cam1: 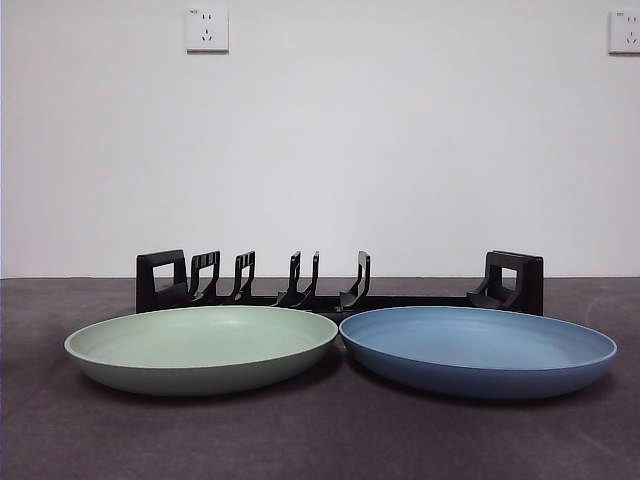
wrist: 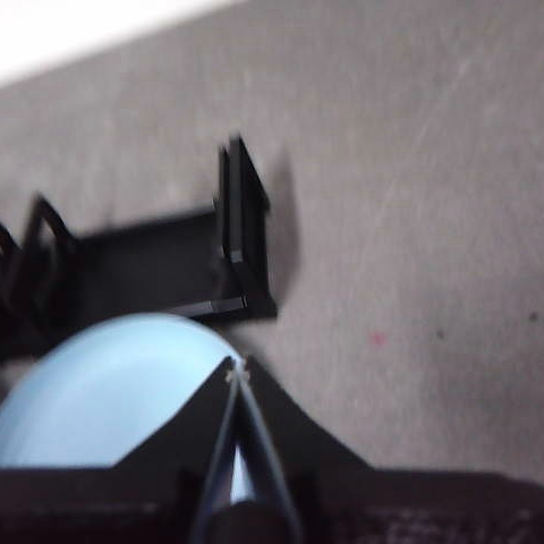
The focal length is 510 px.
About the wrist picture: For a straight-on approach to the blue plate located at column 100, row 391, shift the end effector 3.8 inches left and 5.3 inches down.
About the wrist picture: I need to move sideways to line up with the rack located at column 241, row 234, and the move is 0.1 inches right.
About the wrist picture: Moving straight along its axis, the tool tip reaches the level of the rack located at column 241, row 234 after 7.5 inches.
